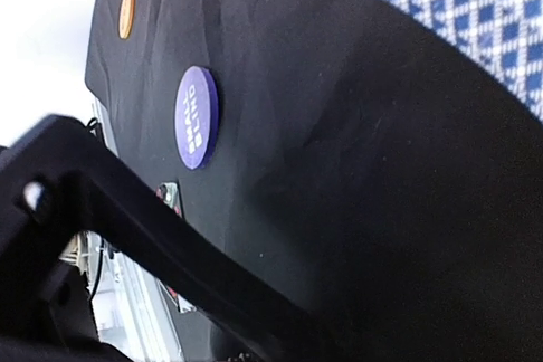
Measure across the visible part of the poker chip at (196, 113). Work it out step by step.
True span ≈ 4.5 cm
Edge pixels: (196, 66), (196, 168)
Span in pixels = 168 - 66 = 102 px
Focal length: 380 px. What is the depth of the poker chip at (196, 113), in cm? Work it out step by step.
Distance = focal length * true span / span in pixels = 380 * 4.5 / 102 = 16.8 cm
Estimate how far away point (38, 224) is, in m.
0.06
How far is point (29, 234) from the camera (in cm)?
6.2
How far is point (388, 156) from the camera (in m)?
0.07
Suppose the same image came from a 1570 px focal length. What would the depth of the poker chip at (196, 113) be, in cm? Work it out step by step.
Distance = focal length * true span / span in pixels = 1570 * 4.5 / 102 = 69.3 cm
